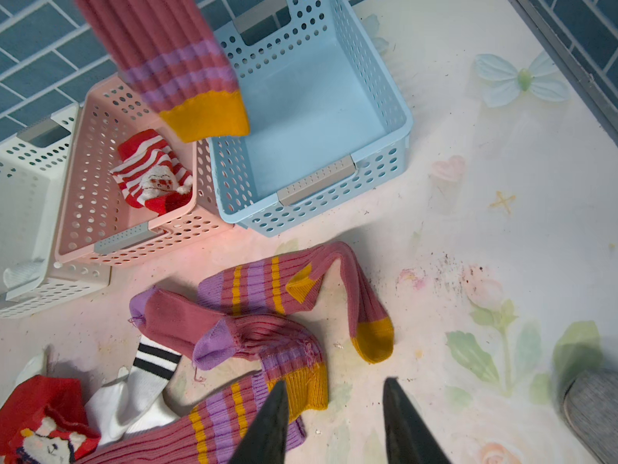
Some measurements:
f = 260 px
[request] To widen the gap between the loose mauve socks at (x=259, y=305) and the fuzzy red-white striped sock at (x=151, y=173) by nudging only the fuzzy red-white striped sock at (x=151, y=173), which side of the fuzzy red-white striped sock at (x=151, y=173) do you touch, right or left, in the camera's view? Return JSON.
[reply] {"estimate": "right"}
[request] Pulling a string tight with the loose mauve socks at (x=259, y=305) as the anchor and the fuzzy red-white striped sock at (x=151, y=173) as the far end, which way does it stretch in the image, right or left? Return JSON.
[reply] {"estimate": "left"}
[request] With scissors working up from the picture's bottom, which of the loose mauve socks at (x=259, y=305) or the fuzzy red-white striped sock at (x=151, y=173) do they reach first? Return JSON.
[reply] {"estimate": "the loose mauve socks"}
